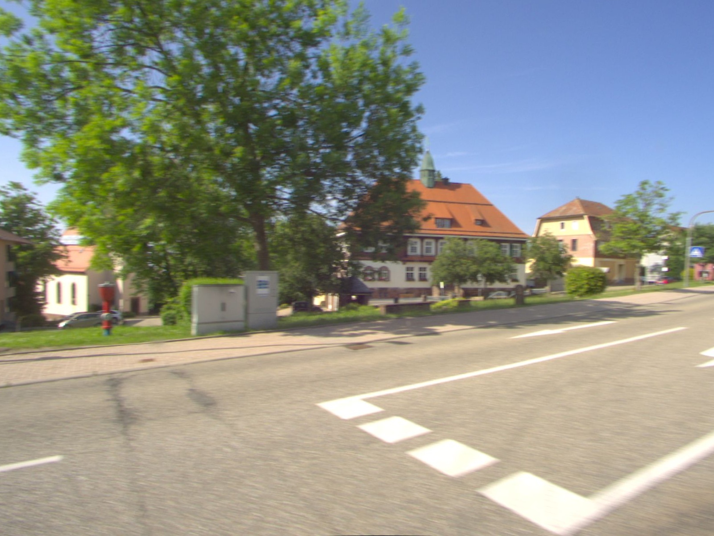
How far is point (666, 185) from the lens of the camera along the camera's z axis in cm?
2504

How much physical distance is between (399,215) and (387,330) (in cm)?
372

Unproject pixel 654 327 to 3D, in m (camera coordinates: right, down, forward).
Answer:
(7.63, 1.47, 10.83)

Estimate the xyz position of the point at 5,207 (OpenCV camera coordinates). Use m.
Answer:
(-51.36, -8.41, 66.97)

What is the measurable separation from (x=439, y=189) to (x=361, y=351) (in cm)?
6239

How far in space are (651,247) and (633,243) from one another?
90.3 inches

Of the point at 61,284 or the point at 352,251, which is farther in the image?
the point at 61,284

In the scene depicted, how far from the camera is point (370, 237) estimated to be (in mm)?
12881

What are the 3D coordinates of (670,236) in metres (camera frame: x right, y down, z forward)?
(18.63, -1.78, 25.17)

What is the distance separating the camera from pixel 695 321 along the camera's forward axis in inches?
479

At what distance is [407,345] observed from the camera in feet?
28.7

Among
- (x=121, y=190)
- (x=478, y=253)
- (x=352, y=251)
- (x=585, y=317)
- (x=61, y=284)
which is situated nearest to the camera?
(x=121, y=190)

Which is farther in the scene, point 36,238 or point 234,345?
point 36,238

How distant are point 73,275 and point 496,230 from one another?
236 feet

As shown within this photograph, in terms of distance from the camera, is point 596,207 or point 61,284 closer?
point 596,207

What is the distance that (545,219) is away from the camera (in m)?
73.1

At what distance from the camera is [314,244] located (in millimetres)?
15937

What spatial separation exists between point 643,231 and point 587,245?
4601 centimetres

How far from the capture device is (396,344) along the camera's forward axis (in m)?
8.99

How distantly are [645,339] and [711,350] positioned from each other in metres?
1.36

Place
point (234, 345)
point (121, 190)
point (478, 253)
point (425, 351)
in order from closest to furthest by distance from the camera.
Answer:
point (425, 351), point (234, 345), point (121, 190), point (478, 253)

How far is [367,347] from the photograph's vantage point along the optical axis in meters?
8.87

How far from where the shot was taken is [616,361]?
22.5ft
